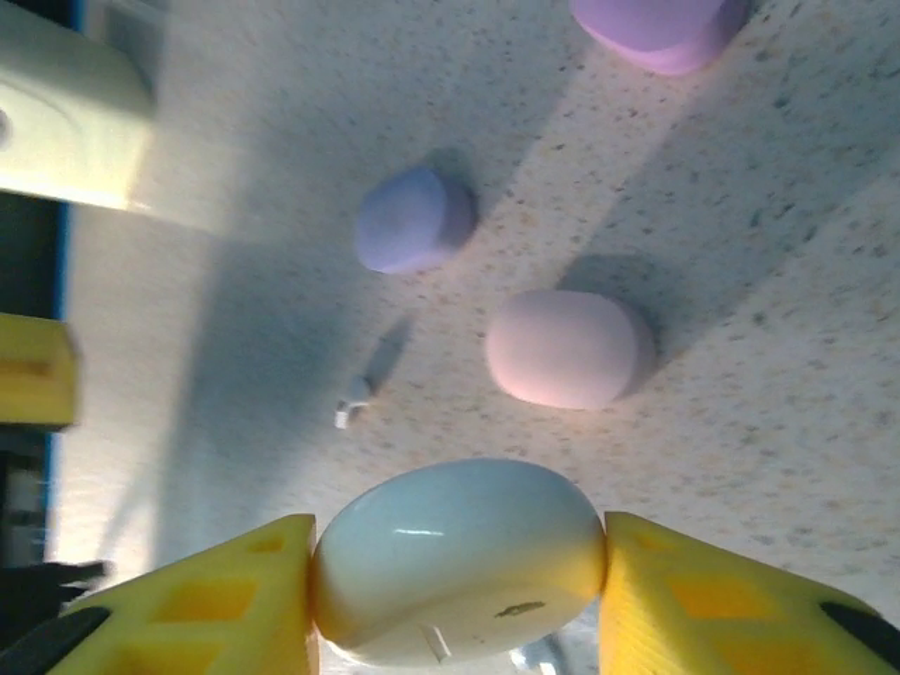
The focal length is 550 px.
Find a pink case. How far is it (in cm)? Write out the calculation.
Pixel: (570, 350)
Edge pixels: (484, 340), (656, 359)
Size in pixels = √((656 − 484)² + (359 − 340)²) = 173 px
True size ≈ 6.2 cm
Distance = focal length × true size / size in pixels = 550 × 6.2 / 173 = 19.7 cm
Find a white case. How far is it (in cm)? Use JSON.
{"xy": [464, 535], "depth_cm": 7.4}
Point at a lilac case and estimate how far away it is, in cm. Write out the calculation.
Pixel: (411, 220)
Edge pixels: (388, 178), (438, 261)
Size in pixels = √((438 − 388)² + (261 − 178)²) = 97 px
True size ≈ 4.5 cm
Distance = focal length × true size / size in pixels = 550 × 4.5 / 97 = 25.5 cm
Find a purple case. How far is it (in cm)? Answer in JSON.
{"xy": [660, 28], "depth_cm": 17.1}
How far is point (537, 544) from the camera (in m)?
0.076
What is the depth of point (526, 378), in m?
0.197
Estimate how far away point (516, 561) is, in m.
0.075
